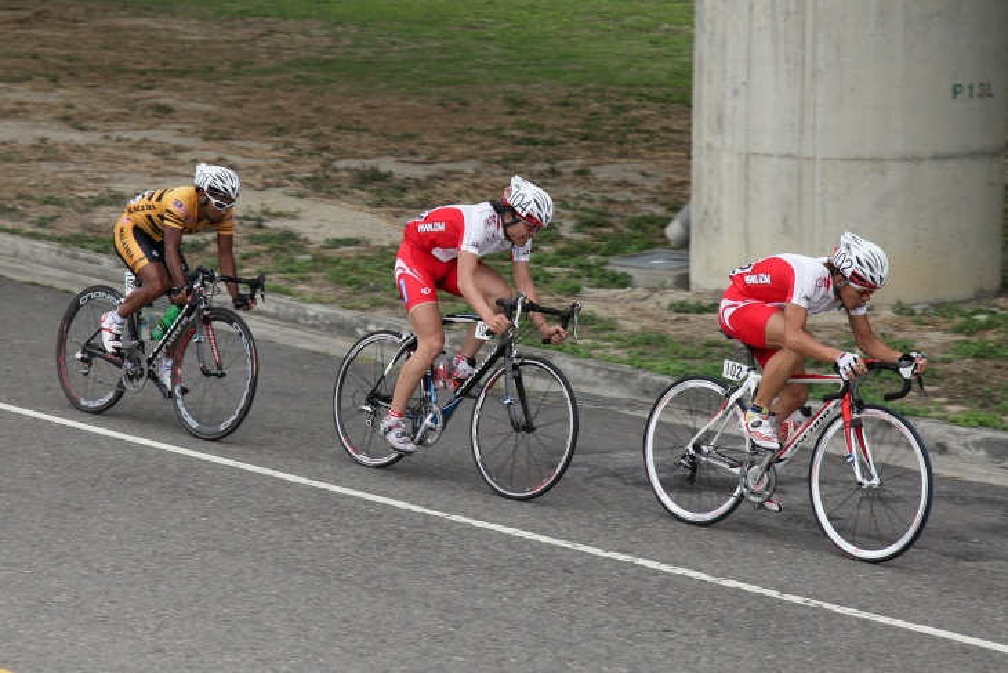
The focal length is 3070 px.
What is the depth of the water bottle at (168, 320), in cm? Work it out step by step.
Endpoints: (178, 305), (152, 340)
Actual span ≈ 27.2 cm
Apparent span = sqrt((178 - 152)^2 + (340 - 305)^2) = 44 px
Depth = focal length * actual span / apparent span = 3070 * 27.2 / 44 = 1897.8 cm
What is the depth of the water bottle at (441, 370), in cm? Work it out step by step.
Endpoints: (442, 351), (444, 388)
Actual span ≈ 21.4 cm
Apparent span = sqrt((444 - 442)^2 + (388 - 351)^2) = 37 px
Depth = focal length * actual span / apparent span = 3070 * 21.4 / 37 = 1775.6 cm
